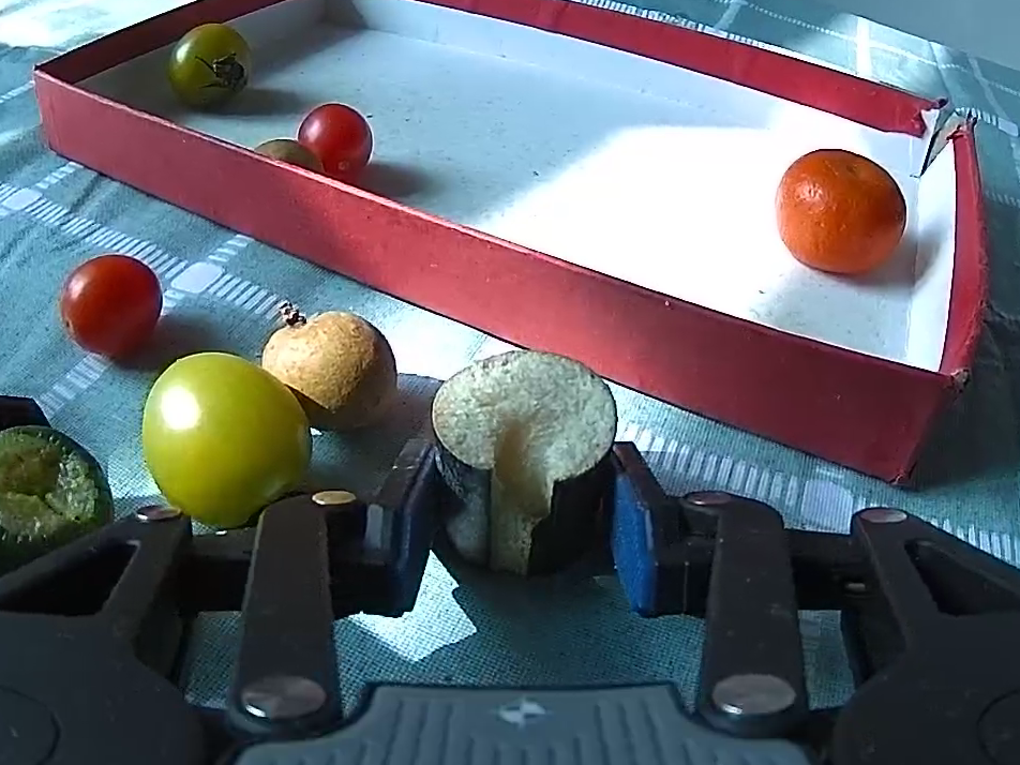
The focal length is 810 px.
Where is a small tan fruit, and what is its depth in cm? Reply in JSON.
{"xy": [334, 360], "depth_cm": 16.8}
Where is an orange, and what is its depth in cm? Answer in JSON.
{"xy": [840, 206], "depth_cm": 23.4}
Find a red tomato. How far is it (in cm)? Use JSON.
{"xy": [108, 302], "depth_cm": 18.3}
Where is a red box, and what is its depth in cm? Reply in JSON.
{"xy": [477, 85], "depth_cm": 34.1}
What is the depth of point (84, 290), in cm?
18.2
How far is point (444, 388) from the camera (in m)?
0.14
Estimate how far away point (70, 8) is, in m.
0.41
